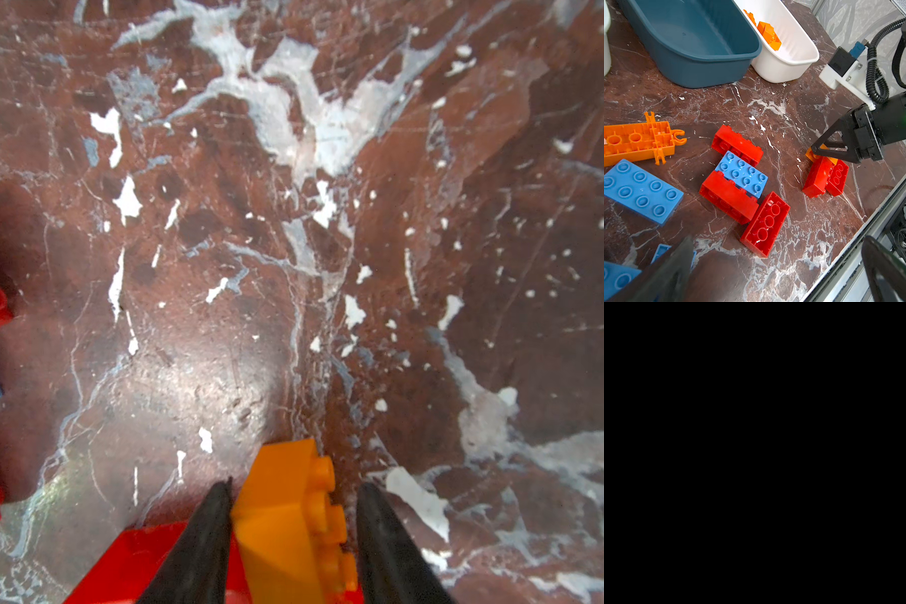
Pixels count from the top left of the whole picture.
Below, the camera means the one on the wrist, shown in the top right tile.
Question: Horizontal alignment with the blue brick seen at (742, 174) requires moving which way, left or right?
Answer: left

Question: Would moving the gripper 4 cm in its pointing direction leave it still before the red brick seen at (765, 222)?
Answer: yes

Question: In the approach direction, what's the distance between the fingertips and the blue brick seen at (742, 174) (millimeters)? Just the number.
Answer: 119

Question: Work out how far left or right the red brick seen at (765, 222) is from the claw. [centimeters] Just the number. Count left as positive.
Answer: +1.2

